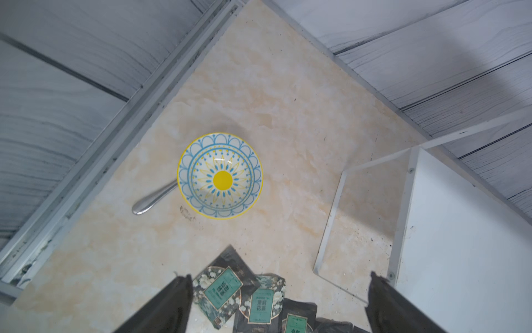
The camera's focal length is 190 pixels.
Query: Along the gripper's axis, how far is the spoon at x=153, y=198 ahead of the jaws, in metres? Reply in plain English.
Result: The forward offset of the spoon at x=153, y=198 from the gripper's fingertips along the tool axis is 0.177 m.
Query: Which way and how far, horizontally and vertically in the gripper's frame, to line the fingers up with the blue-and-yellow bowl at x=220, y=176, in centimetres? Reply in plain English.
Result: The sideways and vertical offset from the gripper's axis to the blue-and-yellow bowl at x=220, y=176 is 8.7 cm left and 5.1 cm down.
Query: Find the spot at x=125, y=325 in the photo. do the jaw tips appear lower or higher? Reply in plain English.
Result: In the photo, the jaw tips appear higher than the spot at x=125, y=325.
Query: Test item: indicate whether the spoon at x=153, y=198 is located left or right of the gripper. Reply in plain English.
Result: With the gripper as reference, the spoon at x=153, y=198 sits to the left.
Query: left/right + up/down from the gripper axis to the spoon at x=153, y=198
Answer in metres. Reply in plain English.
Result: The in-plane displacement from the gripper axis to the spoon at x=153, y=198 amounts to 0.182 m left and 0.069 m down.
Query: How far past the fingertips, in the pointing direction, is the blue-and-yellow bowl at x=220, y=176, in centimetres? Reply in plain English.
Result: The approach depth from the fingertips to the blue-and-yellow bowl at x=220, y=176 is about 21.4 cm.
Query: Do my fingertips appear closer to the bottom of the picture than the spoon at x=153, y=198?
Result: Yes.
